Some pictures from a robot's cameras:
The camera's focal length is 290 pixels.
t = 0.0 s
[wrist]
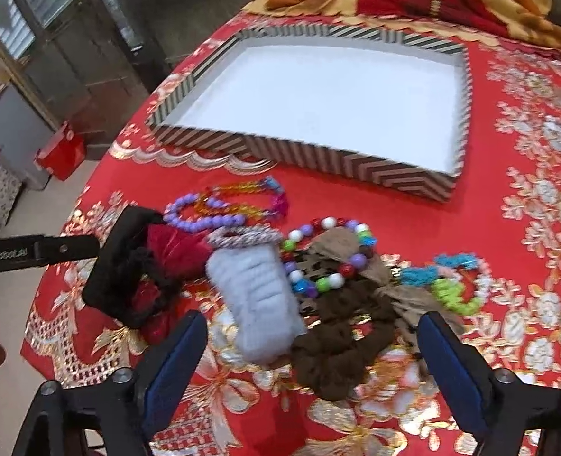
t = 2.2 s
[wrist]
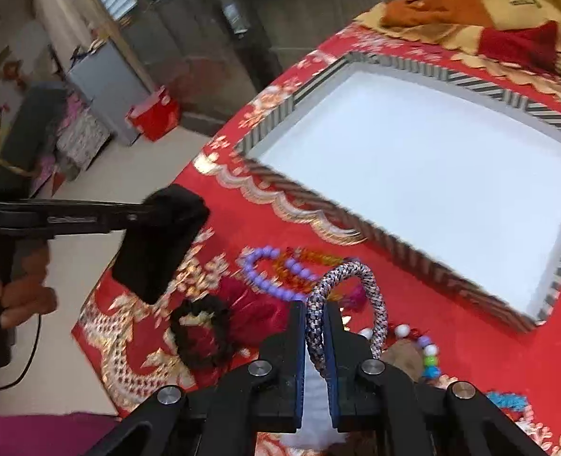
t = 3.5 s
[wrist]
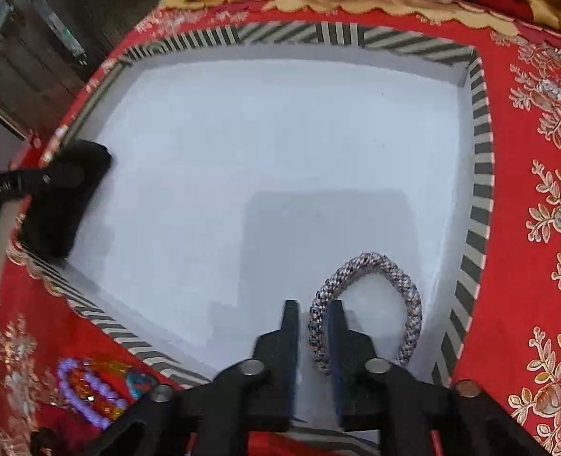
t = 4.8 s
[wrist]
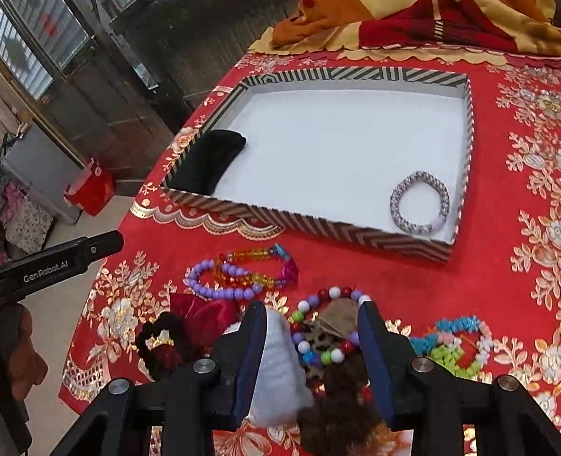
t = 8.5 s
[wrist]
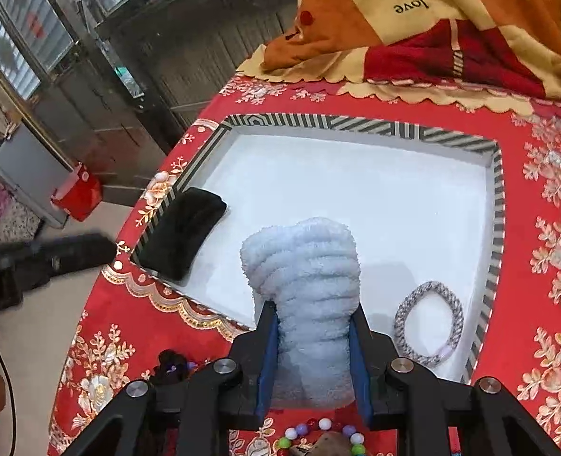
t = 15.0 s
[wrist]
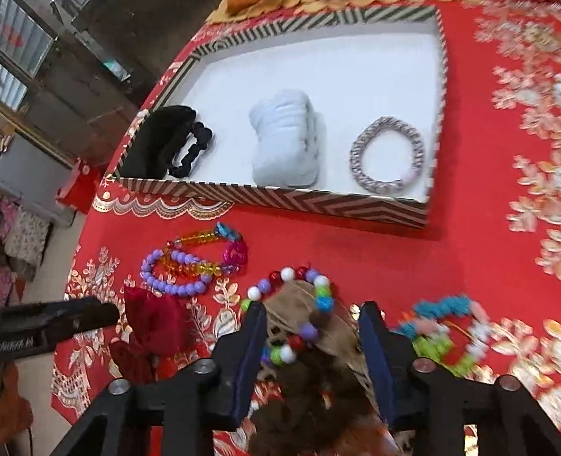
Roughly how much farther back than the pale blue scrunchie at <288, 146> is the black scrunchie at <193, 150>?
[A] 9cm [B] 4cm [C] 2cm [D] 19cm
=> [A]
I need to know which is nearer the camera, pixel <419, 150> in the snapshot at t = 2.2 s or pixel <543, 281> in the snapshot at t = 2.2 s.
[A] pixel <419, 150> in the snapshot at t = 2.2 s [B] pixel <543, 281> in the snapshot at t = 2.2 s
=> [B]
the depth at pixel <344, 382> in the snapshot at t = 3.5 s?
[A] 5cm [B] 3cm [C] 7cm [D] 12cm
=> [C]
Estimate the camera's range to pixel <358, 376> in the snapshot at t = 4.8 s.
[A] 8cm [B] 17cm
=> [B]
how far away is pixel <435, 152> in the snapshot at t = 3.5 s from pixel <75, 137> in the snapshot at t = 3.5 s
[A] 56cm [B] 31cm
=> [B]
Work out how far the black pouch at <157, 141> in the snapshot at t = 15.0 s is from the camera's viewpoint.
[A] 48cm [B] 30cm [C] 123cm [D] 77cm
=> [B]
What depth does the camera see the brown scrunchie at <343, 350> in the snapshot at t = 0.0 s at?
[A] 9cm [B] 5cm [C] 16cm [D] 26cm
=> [C]
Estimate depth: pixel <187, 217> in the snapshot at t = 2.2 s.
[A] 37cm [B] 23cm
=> [B]
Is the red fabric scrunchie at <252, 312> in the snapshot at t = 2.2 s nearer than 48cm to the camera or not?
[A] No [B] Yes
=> [B]
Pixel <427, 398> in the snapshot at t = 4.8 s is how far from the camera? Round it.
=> 6cm
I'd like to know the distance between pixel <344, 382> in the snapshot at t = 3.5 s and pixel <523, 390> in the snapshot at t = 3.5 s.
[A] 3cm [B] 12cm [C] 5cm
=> [B]
